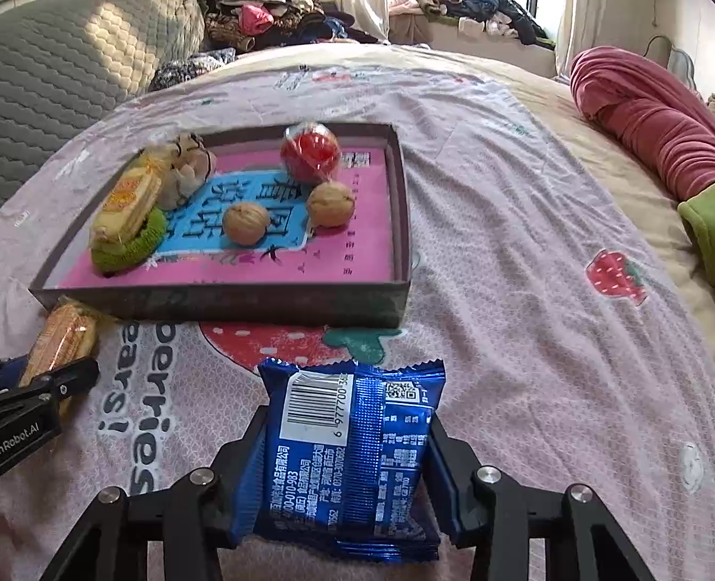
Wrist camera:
1. What's the 3D distance the blue foil packet seen at (344, 451) to the point at (251, 504)? Reply in plain English.
Best guess: 0.033 meters.
2. Which is further off, the point at (127, 154) or the blue foil packet seen at (344, 451)? Reply in plain English.
It's the point at (127, 154).
3. How do the point at (251, 504) and the point at (400, 231) compare, which is closer to the camera? Reply in plain English.
The closer one is the point at (251, 504).
4. Next, the distance between the point at (253, 352) and the point at (75, 268). Reply in plain English.
Roughly 0.219 meters.
